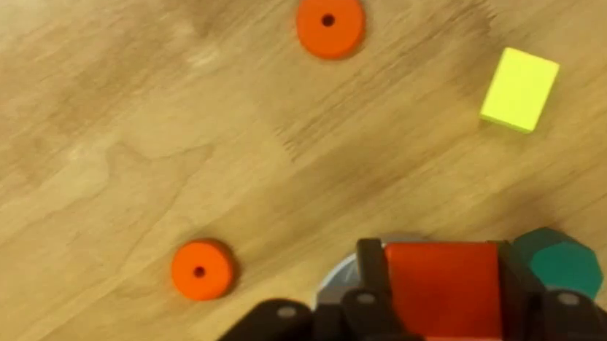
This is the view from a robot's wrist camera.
is the yellow cube at pixel <524, 78> too wide for a gripper opening of 1.4 cm? Yes or no? Yes
To reach the green block at pixel <562, 262>, does the orange block at pixel <442, 273> need to go left or right, judging by the image? right
Relative to the yellow cube at pixel <524, 78>, is the orange block at pixel <442, 273> farther from or closer to the camera? closer
To be at the green block at pixel <562, 262>, must the orange block at pixel <442, 273> go farther from the camera or closer to it? farther
Please say which way the yellow cube at pixel <524, 78> must be moved horizontally for it to be centred in this photo. left
